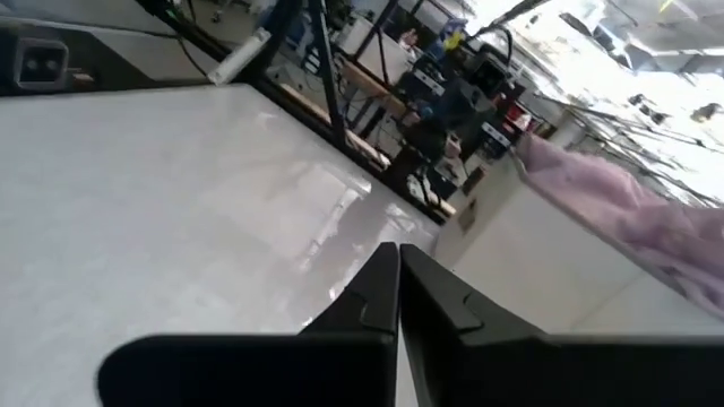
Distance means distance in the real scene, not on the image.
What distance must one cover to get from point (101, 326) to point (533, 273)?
398 millimetres

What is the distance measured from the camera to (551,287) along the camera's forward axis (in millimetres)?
402

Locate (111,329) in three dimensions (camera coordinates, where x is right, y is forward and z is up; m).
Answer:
(-0.164, 0.236, -0.083)

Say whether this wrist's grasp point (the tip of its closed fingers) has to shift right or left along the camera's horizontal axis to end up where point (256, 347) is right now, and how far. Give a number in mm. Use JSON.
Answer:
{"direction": "left", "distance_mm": 21}

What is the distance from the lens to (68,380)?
20.2 centimetres

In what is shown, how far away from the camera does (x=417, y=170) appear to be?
75.1 centimetres

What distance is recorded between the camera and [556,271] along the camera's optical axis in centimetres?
39.6

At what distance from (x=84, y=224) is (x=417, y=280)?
0.310 metres

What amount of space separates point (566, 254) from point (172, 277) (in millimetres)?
382

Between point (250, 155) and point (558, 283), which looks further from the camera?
point (250, 155)

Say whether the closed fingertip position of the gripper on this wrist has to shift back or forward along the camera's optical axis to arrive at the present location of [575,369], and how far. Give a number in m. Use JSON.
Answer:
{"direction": "back", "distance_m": 0.075}

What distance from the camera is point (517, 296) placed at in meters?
0.420

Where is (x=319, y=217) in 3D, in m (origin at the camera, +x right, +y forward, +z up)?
(-0.060, 0.516, -0.022)

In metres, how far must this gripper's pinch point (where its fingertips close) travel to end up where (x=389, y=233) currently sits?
0.501

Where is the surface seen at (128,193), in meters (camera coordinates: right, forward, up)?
(-0.219, 0.339, 0.008)

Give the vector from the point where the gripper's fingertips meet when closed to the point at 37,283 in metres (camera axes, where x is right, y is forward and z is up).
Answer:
(-0.220, 0.124, -0.034)

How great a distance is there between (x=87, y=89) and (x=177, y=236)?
251 mm

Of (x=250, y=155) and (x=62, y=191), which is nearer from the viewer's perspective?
(x=62, y=191)

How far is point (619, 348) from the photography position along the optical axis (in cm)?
3.4

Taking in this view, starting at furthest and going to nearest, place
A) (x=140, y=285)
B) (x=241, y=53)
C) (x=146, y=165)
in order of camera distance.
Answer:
(x=241, y=53) > (x=146, y=165) > (x=140, y=285)

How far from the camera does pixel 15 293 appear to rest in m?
0.221

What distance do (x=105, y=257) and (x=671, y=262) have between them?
507mm

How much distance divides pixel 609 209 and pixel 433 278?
18.11 inches

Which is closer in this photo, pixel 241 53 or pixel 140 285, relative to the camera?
pixel 140 285

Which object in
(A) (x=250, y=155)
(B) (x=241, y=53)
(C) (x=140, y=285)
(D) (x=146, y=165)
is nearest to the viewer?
(C) (x=140, y=285)

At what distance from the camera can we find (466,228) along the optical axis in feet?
1.670

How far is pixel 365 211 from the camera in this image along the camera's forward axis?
0.623m
